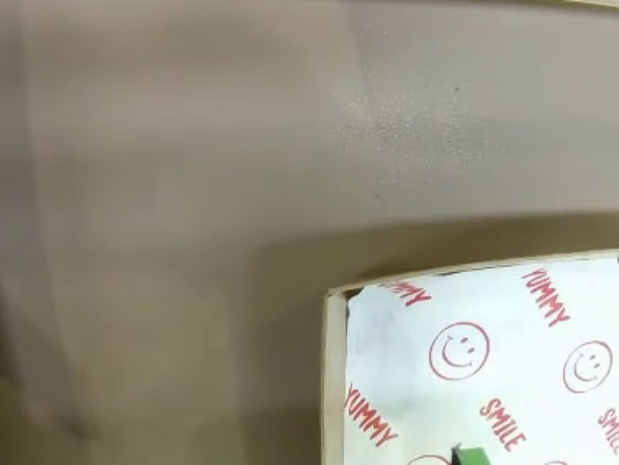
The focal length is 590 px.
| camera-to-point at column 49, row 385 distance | 153 millimetres |
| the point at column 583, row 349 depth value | 170 millimetres |
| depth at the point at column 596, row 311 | 167 millimetres |
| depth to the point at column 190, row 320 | 153 millimetres |
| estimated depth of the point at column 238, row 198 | 148 millimetres |
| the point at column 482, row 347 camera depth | 165 millimetres |
